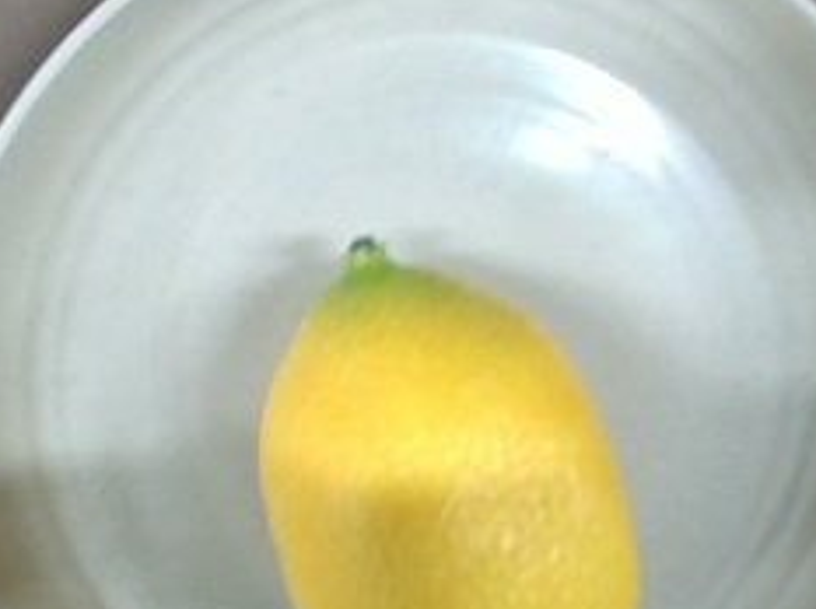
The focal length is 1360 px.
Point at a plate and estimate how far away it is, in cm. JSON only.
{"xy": [719, 120], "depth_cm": 26.2}
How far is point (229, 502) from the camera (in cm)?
25.5
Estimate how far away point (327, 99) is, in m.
0.251
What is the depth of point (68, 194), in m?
0.241
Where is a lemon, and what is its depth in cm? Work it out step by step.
Position in the image: (450, 502)
Edges: (275, 541), (611, 445)
Apparent span = √((611 - 275)² + (541 - 445)²) = 349 px
True span ≈ 5.8 cm
Distance = focal length × true span / apparent span = 1360 × 5.8 / 349 = 22.6 cm
